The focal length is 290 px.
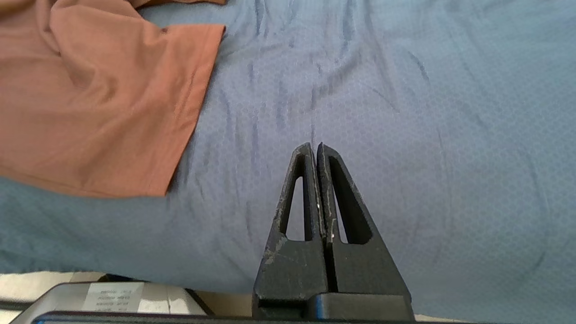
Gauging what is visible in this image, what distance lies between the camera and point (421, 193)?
240 millimetres

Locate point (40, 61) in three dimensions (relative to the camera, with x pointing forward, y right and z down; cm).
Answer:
(34.1, -29.7, -12.0)

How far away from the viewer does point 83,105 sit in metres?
0.303

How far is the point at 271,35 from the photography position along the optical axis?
355 millimetres

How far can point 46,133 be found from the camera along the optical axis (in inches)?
11.67

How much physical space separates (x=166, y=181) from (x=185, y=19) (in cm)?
25.4

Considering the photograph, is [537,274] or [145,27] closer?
[537,274]

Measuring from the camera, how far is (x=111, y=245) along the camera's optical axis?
0.289 meters

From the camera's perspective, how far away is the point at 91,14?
0.351m

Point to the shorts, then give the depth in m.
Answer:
(98, 103), 0.303 m

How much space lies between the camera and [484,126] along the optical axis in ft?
0.836

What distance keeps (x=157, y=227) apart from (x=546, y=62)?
1.349 ft

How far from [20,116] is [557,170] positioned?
20.45 inches

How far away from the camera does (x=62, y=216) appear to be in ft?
0.953

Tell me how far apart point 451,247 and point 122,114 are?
31.8 cm

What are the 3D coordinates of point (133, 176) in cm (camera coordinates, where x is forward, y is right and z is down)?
(27.1, -14.6, 1.3)

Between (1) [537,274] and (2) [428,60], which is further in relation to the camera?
(2) [428,60]
